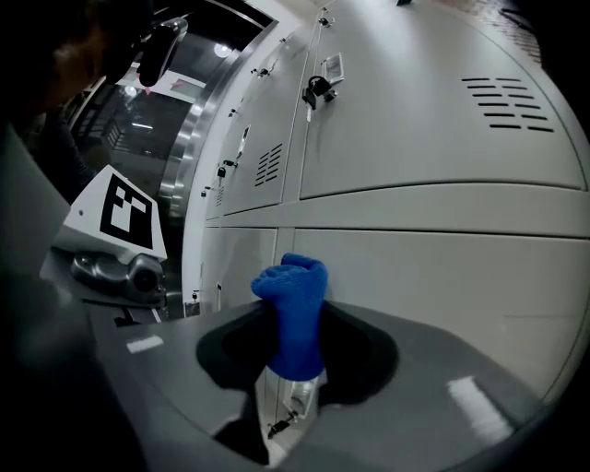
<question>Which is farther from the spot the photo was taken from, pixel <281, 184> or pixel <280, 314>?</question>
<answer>pixel <281, 184></answer>
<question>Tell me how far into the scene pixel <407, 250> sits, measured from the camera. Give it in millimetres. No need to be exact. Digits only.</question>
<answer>77</answer>
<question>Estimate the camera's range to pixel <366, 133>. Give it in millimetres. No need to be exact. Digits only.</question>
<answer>102</answer>
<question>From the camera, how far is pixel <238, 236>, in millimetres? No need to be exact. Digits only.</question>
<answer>262</answer>
